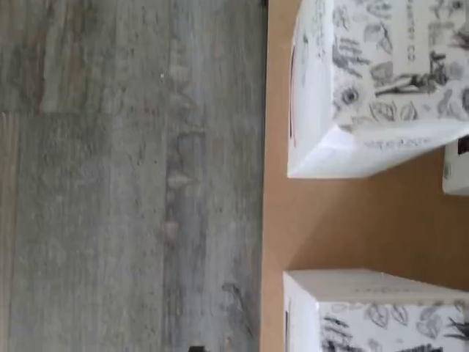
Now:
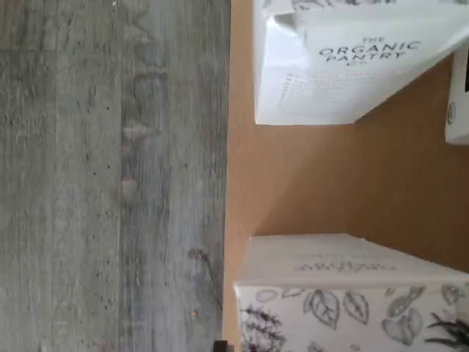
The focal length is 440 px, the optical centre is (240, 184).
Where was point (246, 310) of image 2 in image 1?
[325, 318]
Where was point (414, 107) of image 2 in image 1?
[416, 165]
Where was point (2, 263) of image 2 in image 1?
[59, 296]
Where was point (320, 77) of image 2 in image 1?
[357, 154]
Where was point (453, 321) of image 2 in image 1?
[462, 323]
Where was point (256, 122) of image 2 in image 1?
[288, 176]
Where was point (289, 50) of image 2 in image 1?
[342, 141]
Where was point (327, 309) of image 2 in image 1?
[380, 315]
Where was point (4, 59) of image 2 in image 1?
[67, 119]
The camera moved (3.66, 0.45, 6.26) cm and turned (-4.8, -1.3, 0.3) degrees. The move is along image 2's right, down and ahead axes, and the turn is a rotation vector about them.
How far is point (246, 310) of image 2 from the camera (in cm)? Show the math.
In image 1: (325, 318)
Lens distortion: small
Corrected for the turn = (325, 318) rotated by (4.8, 1.3, -0.3) degrees = (334, 279)
Disparity in x = 334 - 246 = 88 px
Pixels from centre = 334 - 240 = 94 px
Depth = (focal length × move right - pixels from centre × move ahead) / disparity = (440 × 3.66 - 94 × 6.26) / 88 = (1610.4 - 588.44) / 88 = 1021.96 / 88 = 11.6 cm
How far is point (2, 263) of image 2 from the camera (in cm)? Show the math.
In image 1: (59, 296)
Lens distortion: small
Corrected for the turn = (59, 296) rotated by (4.8, 1.3, -0.3) degrees = (74, 258)
Disparity in x = 74 - 2 = 72 px
Pixels from centre = 74 - 240 = -166 px
Depth = (focal length × move right - pixels from centre × move ahead) / disparity = (440 × 3.66 - (-166) × 6.26) / 72 = (1610.4 - (-1039.16)) / 72 = 2649.56 / 72 = 36.8 cm
